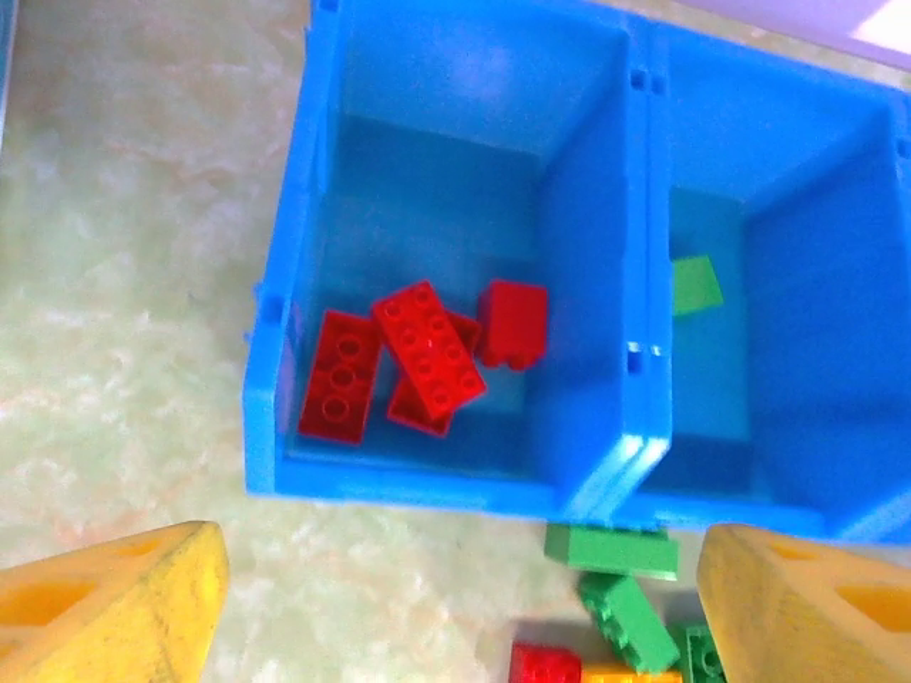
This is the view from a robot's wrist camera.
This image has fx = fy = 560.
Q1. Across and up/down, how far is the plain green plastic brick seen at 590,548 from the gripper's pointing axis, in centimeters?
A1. right 6.6 centimeters, down 16.1 centimeters

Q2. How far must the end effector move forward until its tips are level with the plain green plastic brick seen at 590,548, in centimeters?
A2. 13.1 centimeters

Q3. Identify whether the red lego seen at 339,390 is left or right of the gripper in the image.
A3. left

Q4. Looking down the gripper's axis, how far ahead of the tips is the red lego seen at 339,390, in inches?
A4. 6.6 inches

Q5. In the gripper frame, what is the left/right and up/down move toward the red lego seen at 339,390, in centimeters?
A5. left 6.4 centimeters, down 8.9 centimeters

